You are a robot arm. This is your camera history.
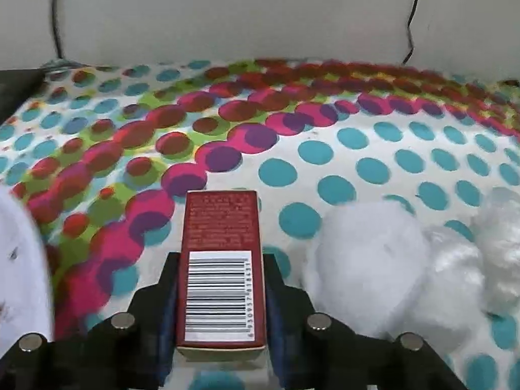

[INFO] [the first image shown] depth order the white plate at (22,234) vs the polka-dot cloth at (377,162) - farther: The polka-dot cloth
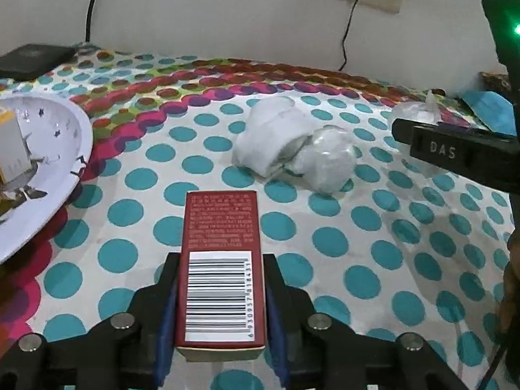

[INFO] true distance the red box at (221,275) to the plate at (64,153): 19.8 centimetres
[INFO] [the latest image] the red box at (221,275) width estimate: 2.9 centimetres
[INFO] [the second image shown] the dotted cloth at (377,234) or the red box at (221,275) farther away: The dotted cloth
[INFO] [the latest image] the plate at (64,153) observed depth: 23.8 centimetres
